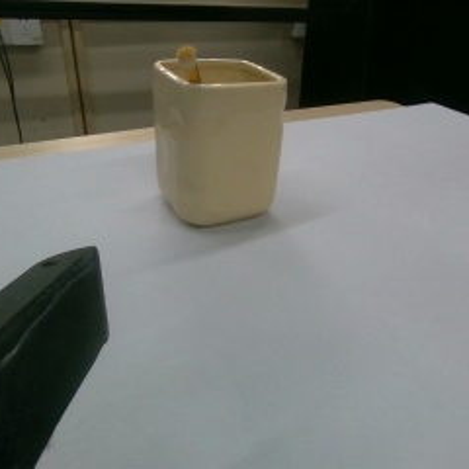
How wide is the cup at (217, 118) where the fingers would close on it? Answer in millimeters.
approx. 94 millimeters
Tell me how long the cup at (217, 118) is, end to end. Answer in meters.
approx. 0.134 meters
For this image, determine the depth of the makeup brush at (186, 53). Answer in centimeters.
approx. 25.2 centimeters
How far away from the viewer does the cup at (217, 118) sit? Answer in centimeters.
approx. 28.1 centimeters
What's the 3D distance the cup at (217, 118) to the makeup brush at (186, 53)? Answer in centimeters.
approx. 4.5 centimeters
